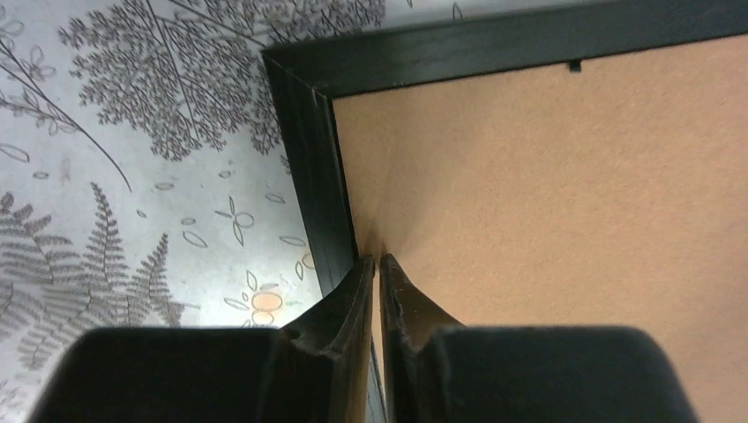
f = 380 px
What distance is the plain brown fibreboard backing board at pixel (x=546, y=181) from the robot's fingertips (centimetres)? 7.3 centimetres.
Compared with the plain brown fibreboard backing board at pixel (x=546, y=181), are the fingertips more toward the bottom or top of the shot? Bottom.
